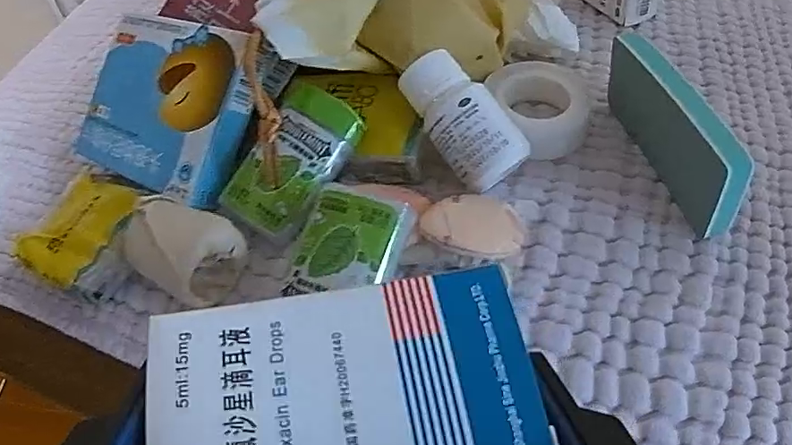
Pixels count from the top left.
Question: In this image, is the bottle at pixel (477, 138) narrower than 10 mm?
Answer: No

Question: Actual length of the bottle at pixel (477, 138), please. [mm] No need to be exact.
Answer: Roughly 61 mm

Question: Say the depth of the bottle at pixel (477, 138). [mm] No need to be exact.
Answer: Roughly 216 mm

